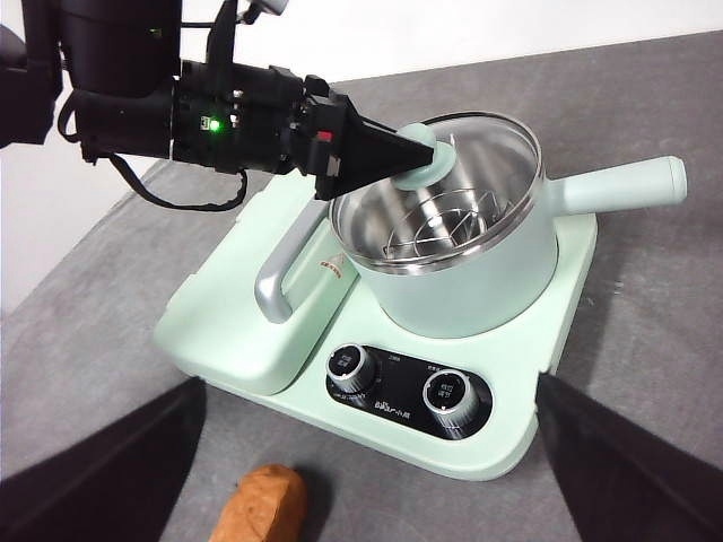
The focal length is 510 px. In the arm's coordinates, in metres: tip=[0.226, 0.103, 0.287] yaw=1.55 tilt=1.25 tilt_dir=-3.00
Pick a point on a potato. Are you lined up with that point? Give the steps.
Potato: pixel (262, 505)
Spot straight below the gripper: below the image
Offset right in the image: about -0.180 m
Offset up in the image: about 0.087 m
Image right, in the arm's axes = (cos(yaw), sin(yaw)) = (cos(1.55), sin(1.55)) = (0.021, 1.000)
Image up, in the arm's axes = (-sin(yaw), cos(yaw)) = (-1.000, 0.021)
Move = offset right * image right + offset up * image up = -0.180 * (0.021, 1.000) + 0.087 * (-1.000, 0.021) = (-0.091, -0.178) m
New position = tip + move = (0.226, 0.103) + (-0.091, -0.178) = (0.135, -0.075) m
Length of the move = sqrt((-0.091)^2 + (-0.178)^2) = 0.200 m
Lined up (within 0.02 m)? 0.200 >= 0.02, so no
